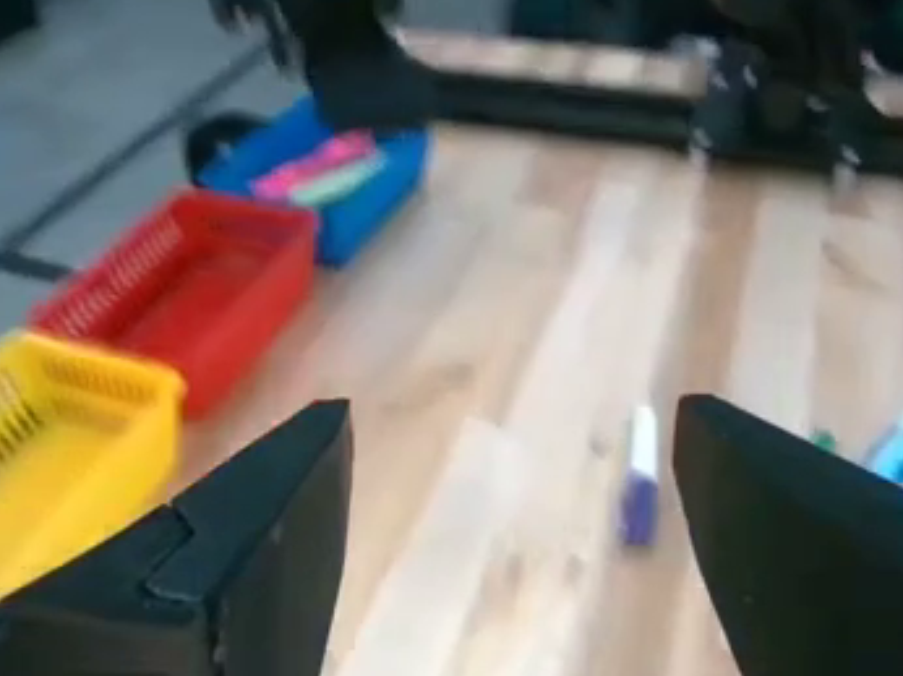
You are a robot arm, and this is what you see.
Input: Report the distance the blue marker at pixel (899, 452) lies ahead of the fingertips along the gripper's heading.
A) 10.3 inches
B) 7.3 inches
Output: A) 10.3 inches
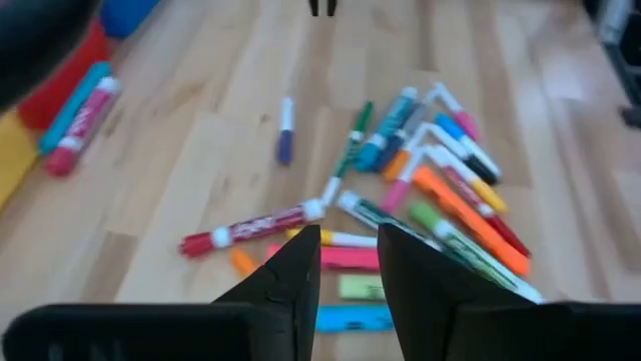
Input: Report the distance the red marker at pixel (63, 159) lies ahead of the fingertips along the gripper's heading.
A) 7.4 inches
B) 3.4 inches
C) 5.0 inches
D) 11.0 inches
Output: A) 7.4 inches
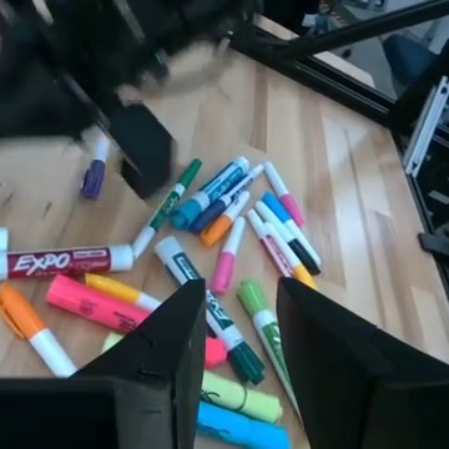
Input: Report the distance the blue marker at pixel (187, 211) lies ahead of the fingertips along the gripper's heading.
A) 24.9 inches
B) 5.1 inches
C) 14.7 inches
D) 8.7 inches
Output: D) 8.7 inches
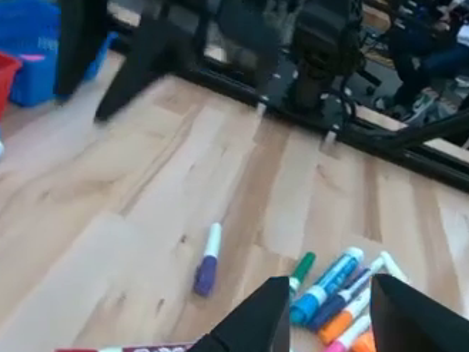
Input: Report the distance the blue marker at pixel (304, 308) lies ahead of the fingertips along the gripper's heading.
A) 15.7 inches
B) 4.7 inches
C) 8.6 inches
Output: C) 8.6 inches
